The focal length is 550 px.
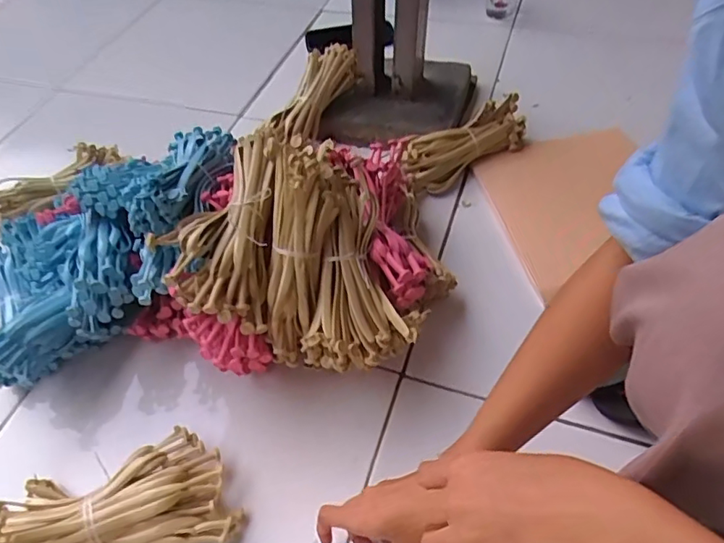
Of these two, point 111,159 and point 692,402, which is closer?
point 692,402

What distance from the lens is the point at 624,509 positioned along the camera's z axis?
0.831 feet

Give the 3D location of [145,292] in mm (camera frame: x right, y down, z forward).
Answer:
(-213, 21, 524)

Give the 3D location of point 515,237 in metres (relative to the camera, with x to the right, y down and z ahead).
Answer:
(0.203, -0.046, 0.739)

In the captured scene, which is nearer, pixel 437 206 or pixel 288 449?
pixel 288 449

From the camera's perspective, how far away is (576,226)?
750mm

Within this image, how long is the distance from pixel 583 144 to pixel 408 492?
0.587 m

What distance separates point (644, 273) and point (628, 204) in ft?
0.239

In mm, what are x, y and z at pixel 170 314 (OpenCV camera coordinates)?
(-217, 49, 605)

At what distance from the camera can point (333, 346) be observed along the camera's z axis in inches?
19.71

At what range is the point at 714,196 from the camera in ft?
0.953

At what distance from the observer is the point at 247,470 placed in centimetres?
53.9

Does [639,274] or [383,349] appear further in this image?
[383,349]

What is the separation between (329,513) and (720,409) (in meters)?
0.331

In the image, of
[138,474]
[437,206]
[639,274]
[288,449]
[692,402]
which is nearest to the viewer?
[692,402]

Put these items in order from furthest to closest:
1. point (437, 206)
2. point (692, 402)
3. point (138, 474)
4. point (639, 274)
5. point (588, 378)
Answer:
1. point (437, 206)
2. point (138, 474)
3. point (588, 378)
4. point (639, 274)
5. point (692, 402)

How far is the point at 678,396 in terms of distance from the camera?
0.762 ft

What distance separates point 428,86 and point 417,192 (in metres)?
0.223

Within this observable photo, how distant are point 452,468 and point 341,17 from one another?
3.340 feet

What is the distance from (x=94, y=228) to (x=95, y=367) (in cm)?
17.5

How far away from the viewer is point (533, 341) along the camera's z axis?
1.317 feet

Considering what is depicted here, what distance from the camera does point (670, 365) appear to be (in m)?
0.236

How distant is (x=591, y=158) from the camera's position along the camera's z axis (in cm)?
80.0
